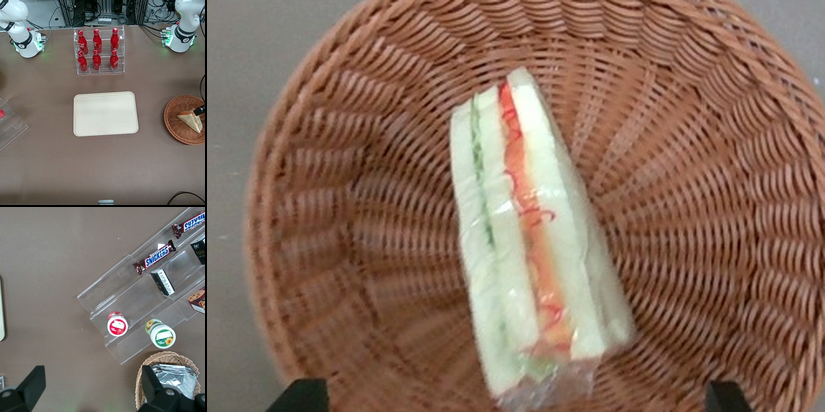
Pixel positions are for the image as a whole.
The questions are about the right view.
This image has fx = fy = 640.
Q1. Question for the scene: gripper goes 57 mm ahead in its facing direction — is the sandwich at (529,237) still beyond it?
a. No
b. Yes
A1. b.

